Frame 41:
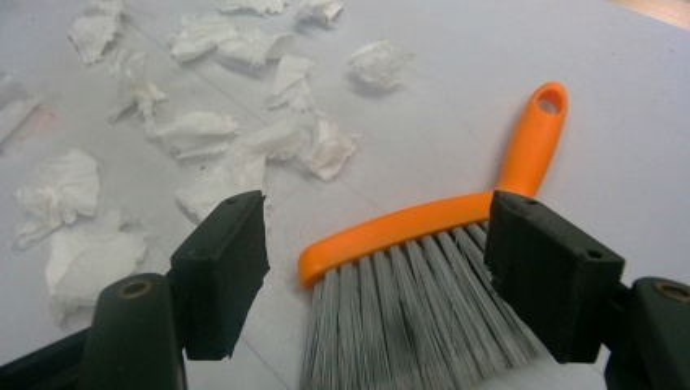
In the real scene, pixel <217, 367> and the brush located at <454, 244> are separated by 4.6 inches, point to point.
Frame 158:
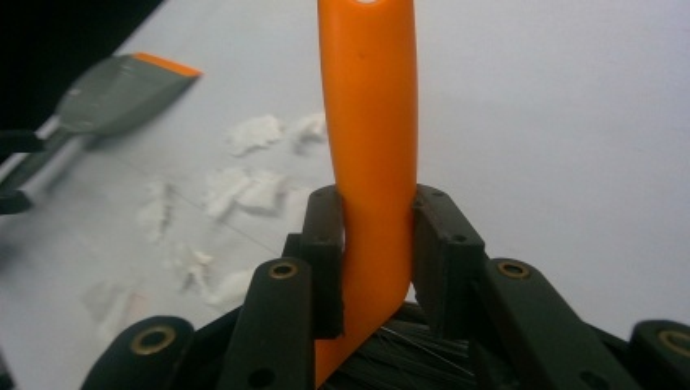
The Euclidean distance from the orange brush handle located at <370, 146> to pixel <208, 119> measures 13.2 inches.
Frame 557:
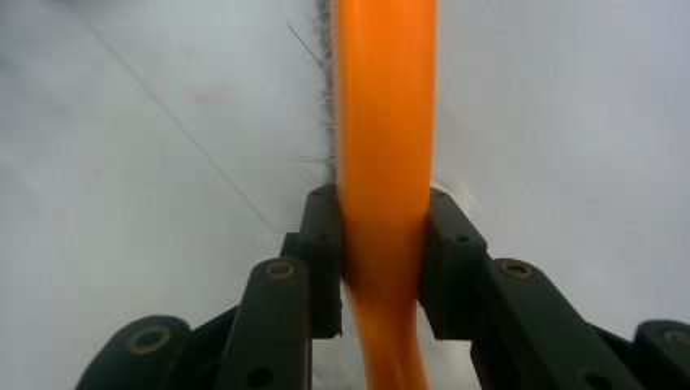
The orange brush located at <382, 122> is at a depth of 3.2 inches.
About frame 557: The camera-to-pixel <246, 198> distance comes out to 6.3 inches.
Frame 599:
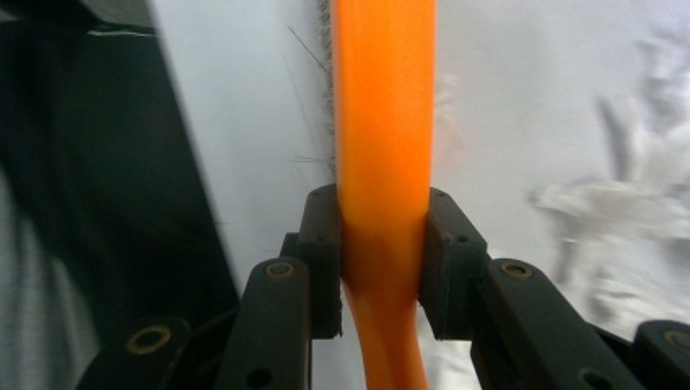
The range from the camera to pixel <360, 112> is 3.2 inches.
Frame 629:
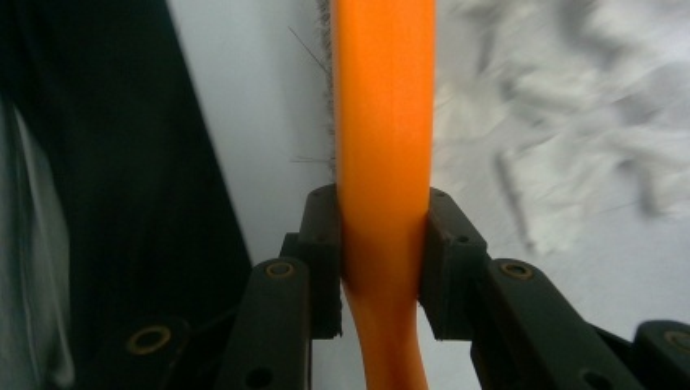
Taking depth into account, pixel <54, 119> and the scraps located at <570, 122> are 12.2 inches apart.
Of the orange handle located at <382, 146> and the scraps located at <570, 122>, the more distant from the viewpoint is the scraps.
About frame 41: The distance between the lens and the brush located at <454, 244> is 6.4 inches.
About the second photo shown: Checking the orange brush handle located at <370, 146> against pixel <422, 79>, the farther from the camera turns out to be pixel <422, 79>.
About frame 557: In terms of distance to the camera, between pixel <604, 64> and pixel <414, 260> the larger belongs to pixel <604, 64>.
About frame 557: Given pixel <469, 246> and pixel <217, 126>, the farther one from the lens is pixel <217, 126>.
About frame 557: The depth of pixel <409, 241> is 3.5 inches.
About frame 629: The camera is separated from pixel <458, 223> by 3.3 inches.
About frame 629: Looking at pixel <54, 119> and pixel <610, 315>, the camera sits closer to pixel <610, 315>.
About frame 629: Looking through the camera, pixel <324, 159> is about 6.8 inches away.
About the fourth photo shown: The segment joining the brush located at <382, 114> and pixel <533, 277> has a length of 1.8 inches.
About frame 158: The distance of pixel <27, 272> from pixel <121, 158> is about 5.8 inches.
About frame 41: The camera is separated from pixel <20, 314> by 6.1 inches.
